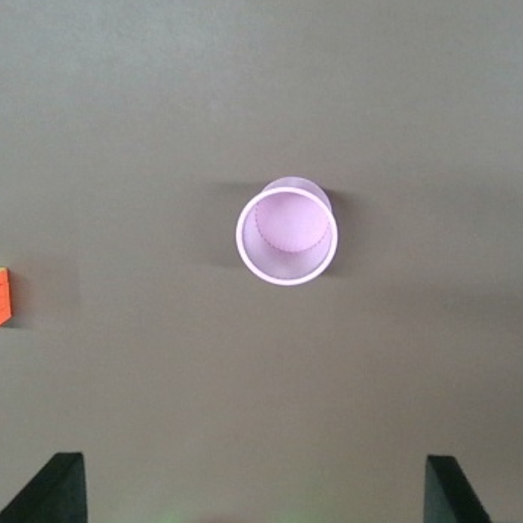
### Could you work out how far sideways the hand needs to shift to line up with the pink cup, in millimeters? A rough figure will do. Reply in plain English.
3 millimetres right, more or less.

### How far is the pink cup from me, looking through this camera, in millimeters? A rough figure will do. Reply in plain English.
That's 599 millimetres.

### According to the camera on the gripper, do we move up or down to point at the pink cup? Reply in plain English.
Up, toward the pink cup.

